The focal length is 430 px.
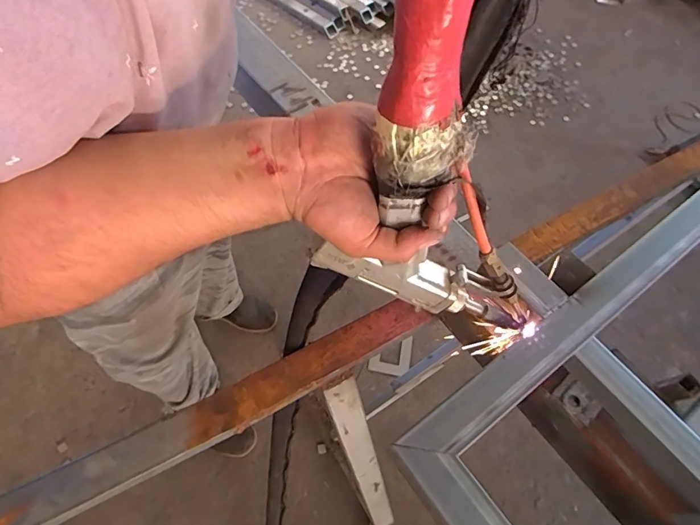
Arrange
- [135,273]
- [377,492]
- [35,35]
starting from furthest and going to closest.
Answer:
[377,492]
[135,273]
[35,35]

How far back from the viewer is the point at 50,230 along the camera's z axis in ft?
0.864

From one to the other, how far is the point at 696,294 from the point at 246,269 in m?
1.427

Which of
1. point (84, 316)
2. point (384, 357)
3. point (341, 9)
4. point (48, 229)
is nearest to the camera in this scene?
point (48, 229)

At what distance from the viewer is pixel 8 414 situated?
108.3 centimetres

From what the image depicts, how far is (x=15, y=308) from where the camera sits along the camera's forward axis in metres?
0.279

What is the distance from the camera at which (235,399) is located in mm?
511

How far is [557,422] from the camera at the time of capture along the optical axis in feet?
1.510

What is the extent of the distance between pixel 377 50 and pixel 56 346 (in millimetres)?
1643

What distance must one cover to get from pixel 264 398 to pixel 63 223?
1.047 feet

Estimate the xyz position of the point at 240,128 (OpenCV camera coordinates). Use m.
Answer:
(-0.075, -0.092, 0.293)

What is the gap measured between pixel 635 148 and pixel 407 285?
169.6 centimetres

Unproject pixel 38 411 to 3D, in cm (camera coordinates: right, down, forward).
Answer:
(-80.6, 38.5, 110.3)

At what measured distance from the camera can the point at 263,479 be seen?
1.073 m

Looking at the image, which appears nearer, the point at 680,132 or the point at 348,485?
the point at 348,485

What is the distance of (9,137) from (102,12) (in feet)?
0.261

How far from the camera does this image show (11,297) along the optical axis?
0.273 meters

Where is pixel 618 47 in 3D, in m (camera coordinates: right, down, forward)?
(1.230, -0.984, 1.954)

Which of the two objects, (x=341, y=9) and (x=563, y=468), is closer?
(x=563, y=468)

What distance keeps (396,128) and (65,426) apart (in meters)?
1.249

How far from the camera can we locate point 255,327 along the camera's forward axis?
123.9 centimetres

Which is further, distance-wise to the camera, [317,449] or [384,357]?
[384,357]

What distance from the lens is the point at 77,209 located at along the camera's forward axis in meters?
0.267
